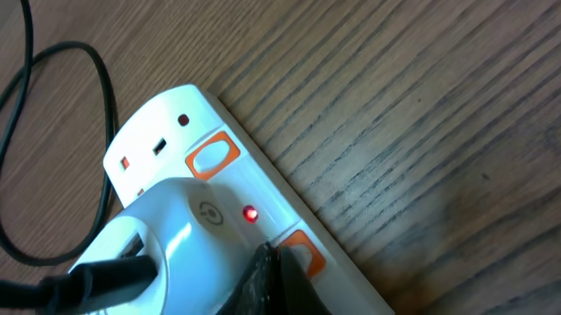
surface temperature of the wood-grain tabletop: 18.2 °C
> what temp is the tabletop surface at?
The tabletop surface is at 18.2 °C.
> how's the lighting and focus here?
Lighting is a bit dim and the image is slightly soft, but the main things are still readable.
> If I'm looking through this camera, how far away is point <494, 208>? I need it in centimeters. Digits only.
10
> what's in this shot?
A white power strip with orange-edged switches and a glowing red light sits on a wood-grain surface, with a rounded white plug-like piece, a black cable and dark gripper parts at the edge.
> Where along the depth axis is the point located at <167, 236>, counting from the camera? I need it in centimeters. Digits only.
8
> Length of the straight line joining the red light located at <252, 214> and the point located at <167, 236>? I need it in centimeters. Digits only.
4
